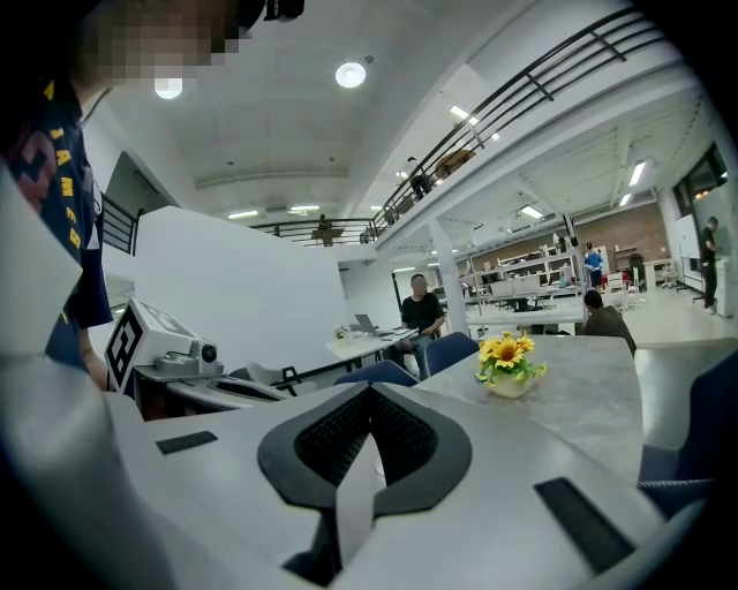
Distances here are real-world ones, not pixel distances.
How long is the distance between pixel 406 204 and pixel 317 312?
329.7 cm

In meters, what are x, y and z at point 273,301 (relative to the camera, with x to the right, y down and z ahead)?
(-1.454, 0.081, 2.467)

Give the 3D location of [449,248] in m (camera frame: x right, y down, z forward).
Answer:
(1.503, -0.900, 3.056)

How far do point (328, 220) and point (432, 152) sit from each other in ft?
10.57

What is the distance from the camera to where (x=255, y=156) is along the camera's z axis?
3.51m

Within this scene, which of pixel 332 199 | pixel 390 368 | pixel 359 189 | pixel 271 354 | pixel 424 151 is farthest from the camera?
pixel 332 199

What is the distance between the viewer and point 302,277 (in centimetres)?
287.1

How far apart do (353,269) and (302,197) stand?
336.7 cm

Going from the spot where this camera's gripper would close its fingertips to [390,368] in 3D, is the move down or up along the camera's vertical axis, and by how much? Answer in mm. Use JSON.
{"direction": "down", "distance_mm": 262}

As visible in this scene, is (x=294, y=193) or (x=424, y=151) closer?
(x=424, y=151)

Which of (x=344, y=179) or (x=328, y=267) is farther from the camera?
(x=344, y=179)

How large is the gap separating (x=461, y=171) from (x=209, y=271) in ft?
12.98

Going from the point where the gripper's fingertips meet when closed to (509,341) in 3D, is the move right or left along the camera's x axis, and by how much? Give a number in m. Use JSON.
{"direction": "right", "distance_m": 0.391}

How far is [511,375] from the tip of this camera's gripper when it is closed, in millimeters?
487

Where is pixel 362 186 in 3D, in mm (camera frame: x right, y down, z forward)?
(-213, -3562, 5093)

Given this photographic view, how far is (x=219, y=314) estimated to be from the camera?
1.88 metres

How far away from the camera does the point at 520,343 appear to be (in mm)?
386

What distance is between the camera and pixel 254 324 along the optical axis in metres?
2.20

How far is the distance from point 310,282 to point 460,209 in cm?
311.2

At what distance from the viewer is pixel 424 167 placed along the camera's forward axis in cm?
326.4

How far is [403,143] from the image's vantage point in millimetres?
3609

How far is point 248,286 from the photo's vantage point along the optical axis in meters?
2.23

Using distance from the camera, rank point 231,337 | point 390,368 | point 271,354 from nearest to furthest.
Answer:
1. point 390,368
2. point 231,337
3. point 271,354

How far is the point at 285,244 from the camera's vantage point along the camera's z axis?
8.995ft

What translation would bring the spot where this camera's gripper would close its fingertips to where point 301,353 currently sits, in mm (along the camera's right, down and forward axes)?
(-1089, 874, 2541)

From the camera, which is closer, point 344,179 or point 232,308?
point 232,308

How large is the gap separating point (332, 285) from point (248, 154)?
4434mm
